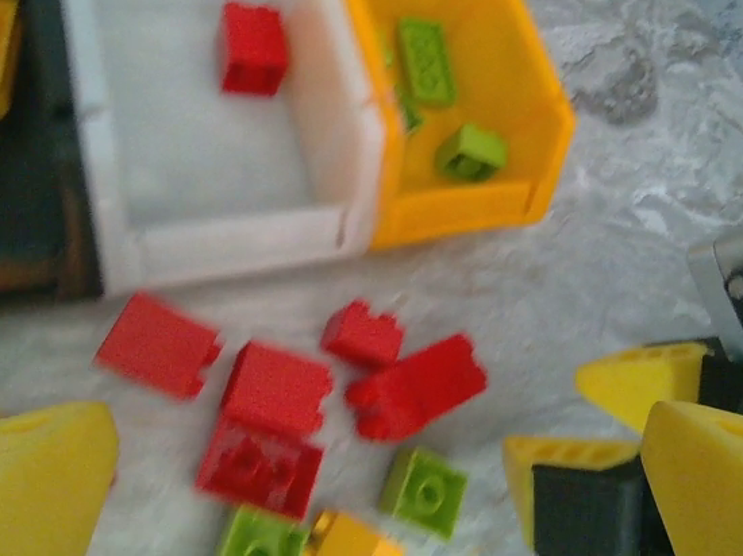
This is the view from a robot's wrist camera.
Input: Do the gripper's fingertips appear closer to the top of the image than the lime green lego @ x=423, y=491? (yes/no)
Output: Yes
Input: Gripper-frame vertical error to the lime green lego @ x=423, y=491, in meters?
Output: down 0.149
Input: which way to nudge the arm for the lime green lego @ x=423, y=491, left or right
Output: right
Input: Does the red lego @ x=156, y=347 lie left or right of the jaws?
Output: left
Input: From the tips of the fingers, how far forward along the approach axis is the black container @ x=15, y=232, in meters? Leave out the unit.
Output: 0.142
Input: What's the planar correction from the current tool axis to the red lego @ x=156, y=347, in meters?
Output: left 0.090, down 0.063
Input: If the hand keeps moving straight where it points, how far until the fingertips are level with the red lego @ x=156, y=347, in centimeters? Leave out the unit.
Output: 10.4
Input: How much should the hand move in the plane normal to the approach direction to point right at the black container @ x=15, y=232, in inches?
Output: left 6.4, down 1.2
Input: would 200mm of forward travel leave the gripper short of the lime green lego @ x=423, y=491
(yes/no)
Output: No
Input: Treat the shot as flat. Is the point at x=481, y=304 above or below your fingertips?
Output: Above
